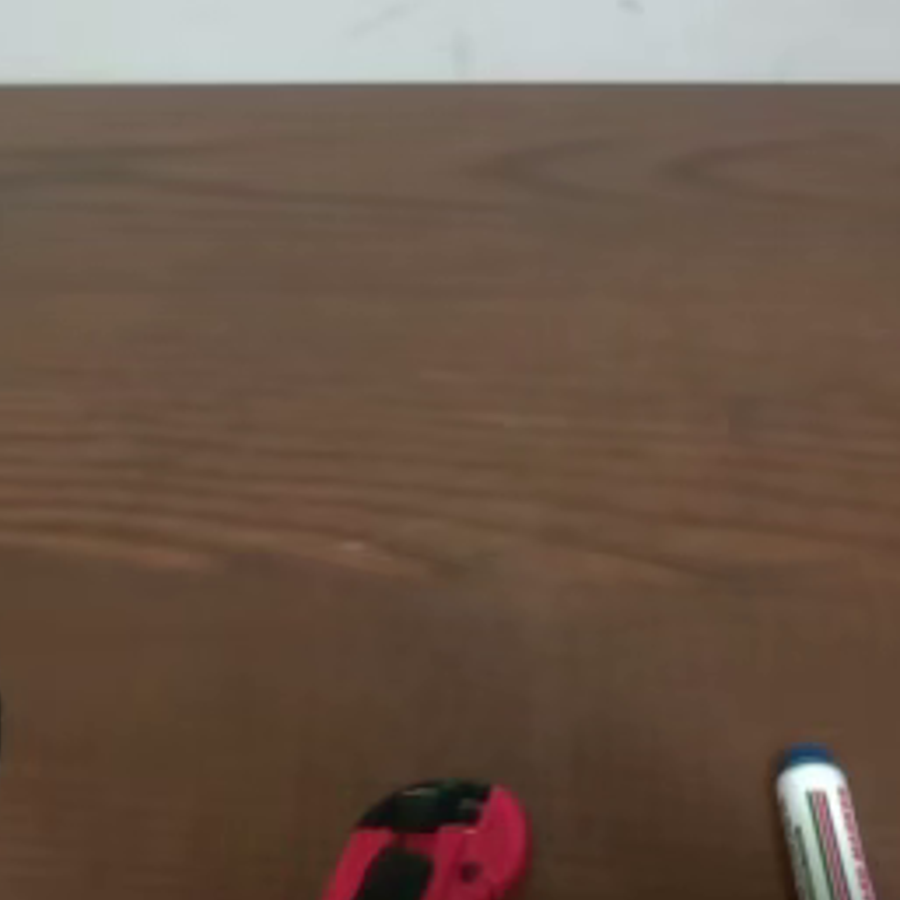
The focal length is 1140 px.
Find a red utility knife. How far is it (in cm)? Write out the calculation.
Position in the image: (439, 845)
Edges: (348, 849), (530, 849)
Span in pixels = 530 - 348 = 182 px
Physical span ~ 3.9 cm
Distance from the camera = focal length * physical span / span in pixels = 1140 * 3.9 / 182 = 24.4 cm
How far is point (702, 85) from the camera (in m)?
0.595
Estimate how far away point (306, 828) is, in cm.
25.9
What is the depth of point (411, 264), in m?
0.463
